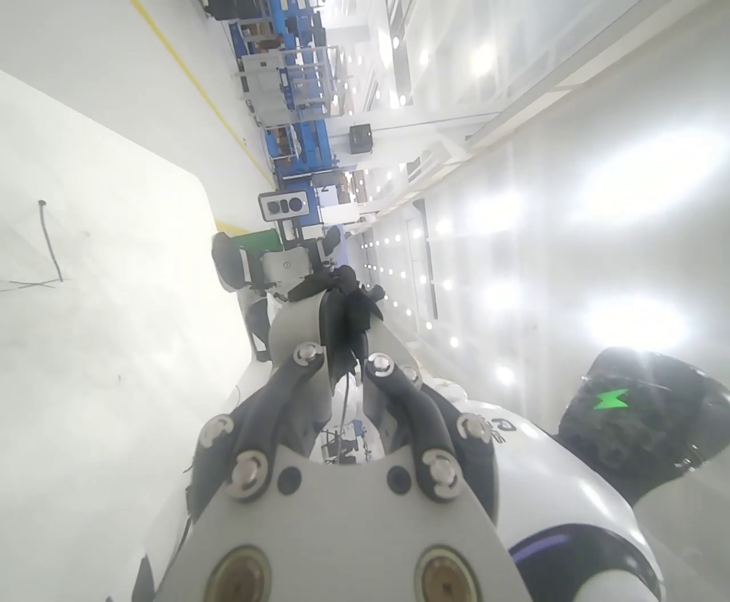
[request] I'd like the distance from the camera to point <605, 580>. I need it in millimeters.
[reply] 262
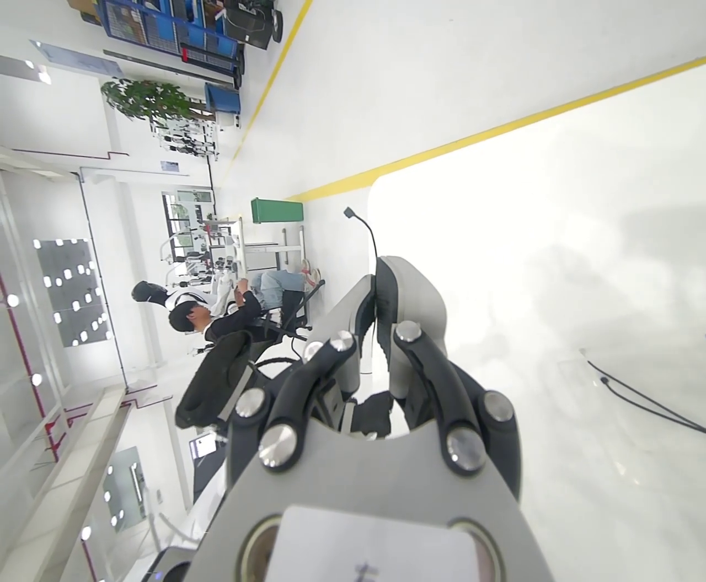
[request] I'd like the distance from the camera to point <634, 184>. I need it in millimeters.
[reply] 186
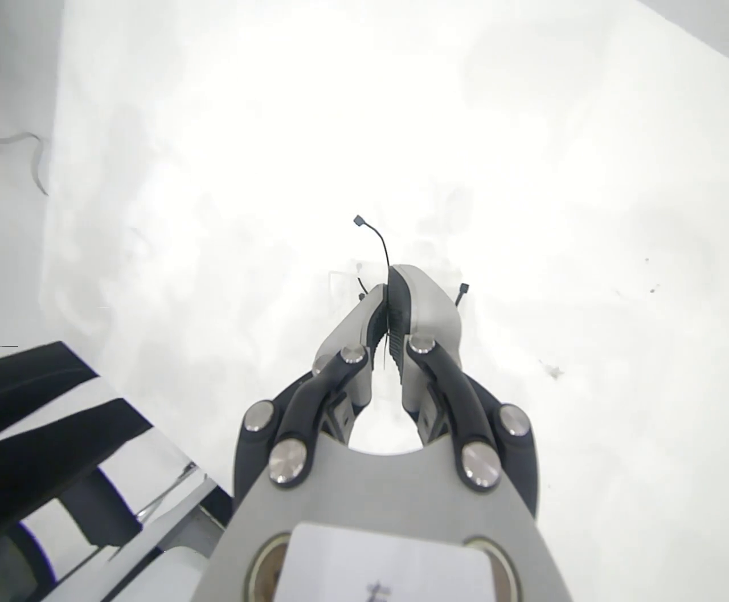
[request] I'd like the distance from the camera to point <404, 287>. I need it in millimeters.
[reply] 107
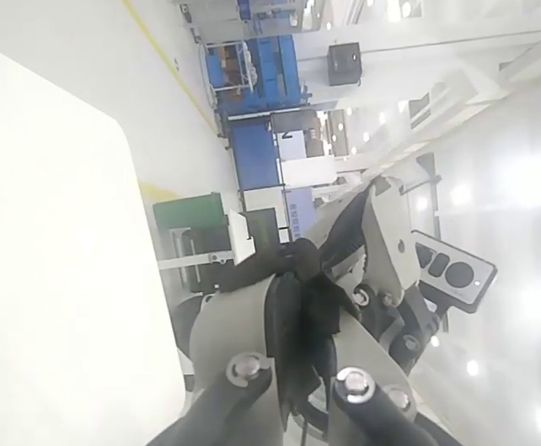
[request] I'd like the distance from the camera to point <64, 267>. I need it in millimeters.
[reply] 500
